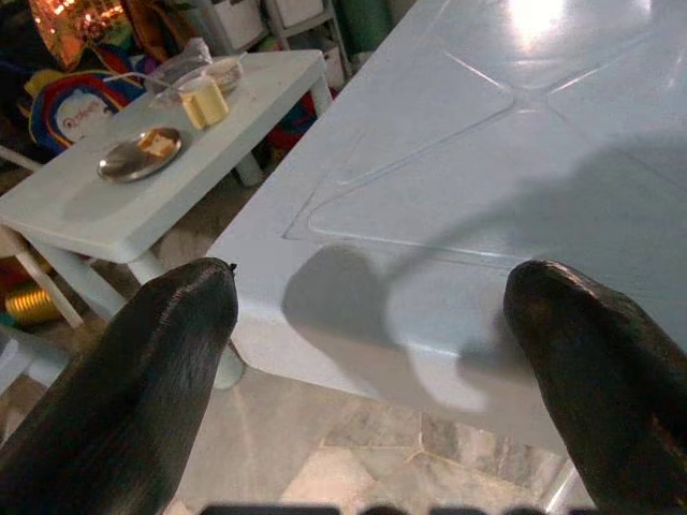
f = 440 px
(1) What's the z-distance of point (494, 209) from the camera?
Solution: Around 14.0 centimetres.
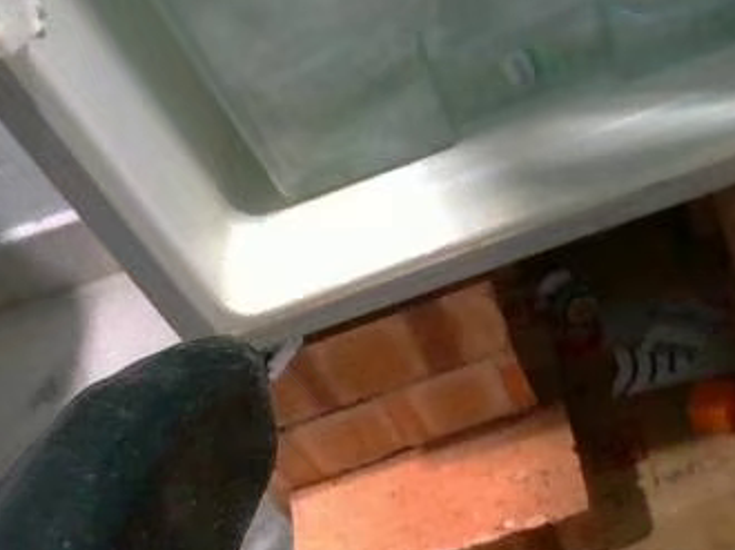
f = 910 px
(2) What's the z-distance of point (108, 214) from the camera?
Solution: Around 46.4 centimetres.
